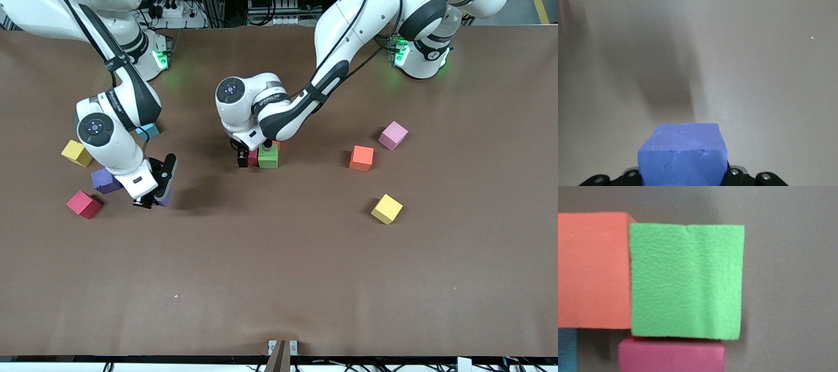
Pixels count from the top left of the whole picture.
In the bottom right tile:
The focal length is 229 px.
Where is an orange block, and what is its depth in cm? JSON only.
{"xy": [574, 271], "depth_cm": 11.9}
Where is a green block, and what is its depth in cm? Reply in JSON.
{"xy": [687, 280], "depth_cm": 11.9}
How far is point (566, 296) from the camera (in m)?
0.122
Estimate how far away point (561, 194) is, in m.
0.170
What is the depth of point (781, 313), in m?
0.179
